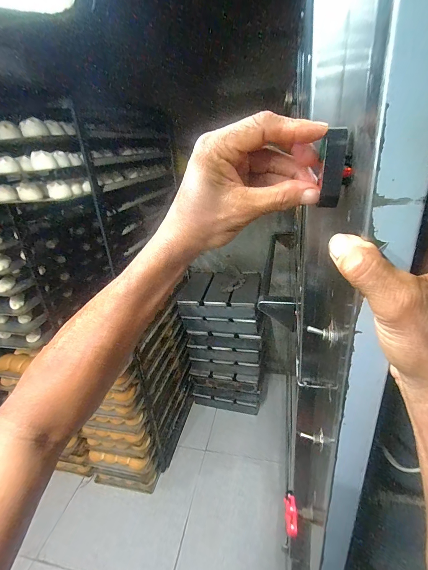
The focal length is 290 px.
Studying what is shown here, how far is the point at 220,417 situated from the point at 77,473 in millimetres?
774

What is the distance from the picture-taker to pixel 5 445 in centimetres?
23.4

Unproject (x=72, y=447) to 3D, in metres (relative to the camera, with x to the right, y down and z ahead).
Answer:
(-0.644, 0.740, 1.324)

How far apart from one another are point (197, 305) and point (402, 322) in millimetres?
1327

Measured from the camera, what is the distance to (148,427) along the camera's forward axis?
51.82 inches

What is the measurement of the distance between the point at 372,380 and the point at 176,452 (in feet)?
5.166

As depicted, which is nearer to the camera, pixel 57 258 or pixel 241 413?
pixel 57 258

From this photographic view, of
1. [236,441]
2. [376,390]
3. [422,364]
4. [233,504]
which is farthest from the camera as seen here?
[236,441]

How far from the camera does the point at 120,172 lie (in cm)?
111.7

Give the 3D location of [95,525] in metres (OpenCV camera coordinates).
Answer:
(-0.518, 1.046, 1.266)

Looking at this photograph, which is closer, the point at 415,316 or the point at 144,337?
the point at 415,316

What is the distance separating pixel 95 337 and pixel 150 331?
3.436 ft

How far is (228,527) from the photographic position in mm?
1221

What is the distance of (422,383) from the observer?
17.2 cm

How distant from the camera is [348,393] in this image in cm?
22.2

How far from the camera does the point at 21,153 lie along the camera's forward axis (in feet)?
2.701

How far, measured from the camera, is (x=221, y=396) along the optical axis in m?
1.701

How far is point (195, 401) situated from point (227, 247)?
3.089 ft

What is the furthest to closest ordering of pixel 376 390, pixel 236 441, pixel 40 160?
pixel 236 441
pixel 40 160
pixel 376 390

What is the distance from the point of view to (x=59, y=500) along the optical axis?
1.334 m

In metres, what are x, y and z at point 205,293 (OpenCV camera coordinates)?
(-0.046, 0.046, 1.543)

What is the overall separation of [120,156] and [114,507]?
1516mm

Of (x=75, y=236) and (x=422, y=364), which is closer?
(x=422, y=364)
